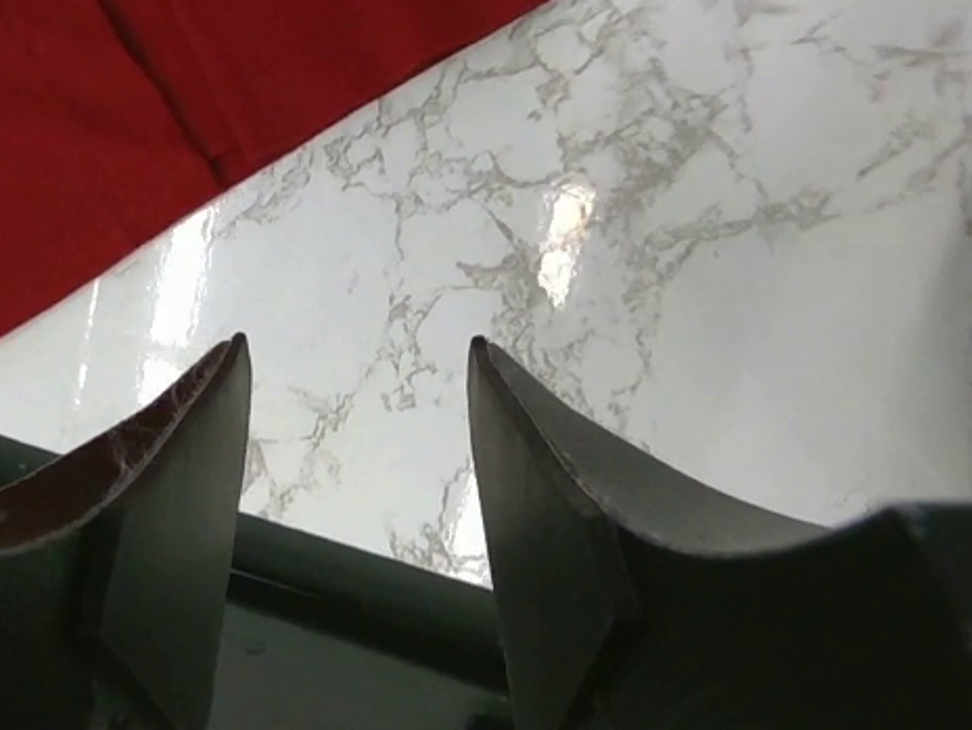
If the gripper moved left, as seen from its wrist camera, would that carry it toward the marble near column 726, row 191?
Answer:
no
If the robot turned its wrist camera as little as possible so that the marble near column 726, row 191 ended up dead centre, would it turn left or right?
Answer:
right
